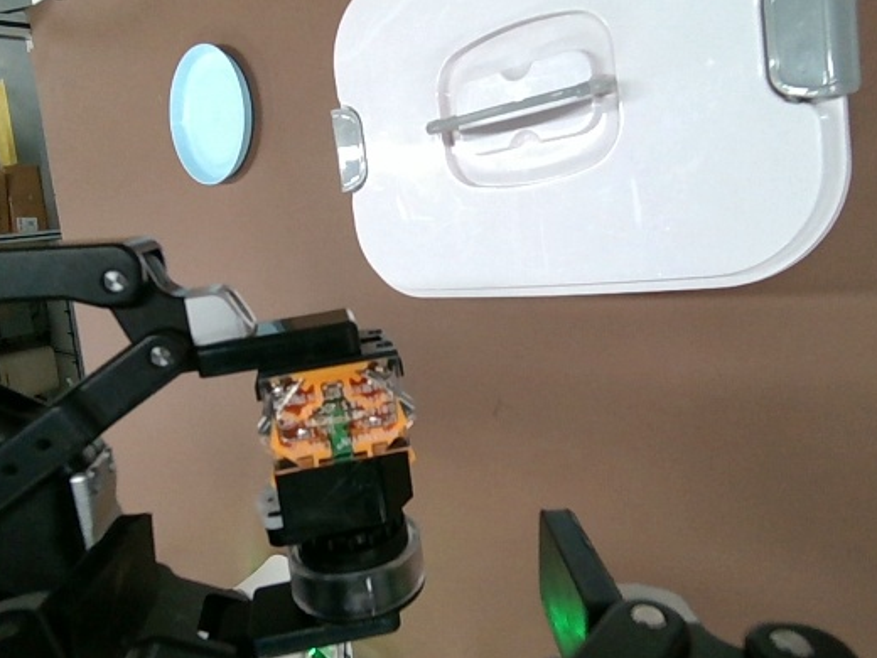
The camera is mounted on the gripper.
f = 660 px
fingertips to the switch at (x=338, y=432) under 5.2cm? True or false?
true
